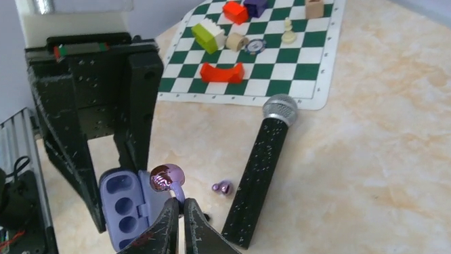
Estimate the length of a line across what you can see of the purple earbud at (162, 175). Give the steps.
True size ≈ 1.8 cm
Edge pixels: (151, 170), (182, 185)
Size in pixels = √((182 − 151)² + (185 − 170)²) = 34 px
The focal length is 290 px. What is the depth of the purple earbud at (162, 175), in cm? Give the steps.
Depth = focal length × true size / size in pixels = 290 × 1.8 / 34 = 15.4 cm
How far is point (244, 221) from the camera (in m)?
0.37
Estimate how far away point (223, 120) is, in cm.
49.8
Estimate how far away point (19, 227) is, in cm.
51.8
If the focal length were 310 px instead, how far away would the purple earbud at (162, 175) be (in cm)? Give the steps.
Depth = focal length × true size / size in pixels = 310 × 1.8 / 34 = 16.4 cm
